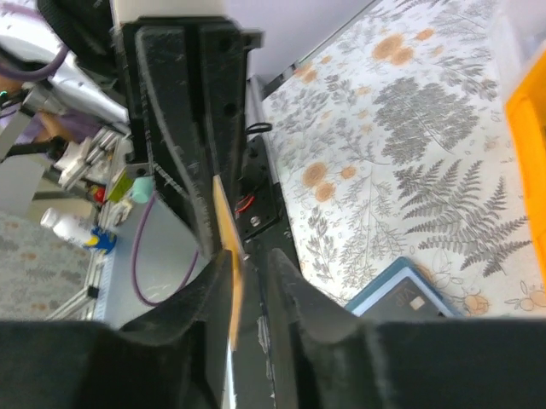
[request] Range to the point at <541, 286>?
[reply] 29.4cm
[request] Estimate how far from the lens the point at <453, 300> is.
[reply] 32.9cm
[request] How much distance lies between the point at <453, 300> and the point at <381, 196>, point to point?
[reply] 14.2cm
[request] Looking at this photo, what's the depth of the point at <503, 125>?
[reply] 37.6cm
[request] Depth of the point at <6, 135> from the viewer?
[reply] 76.4cm
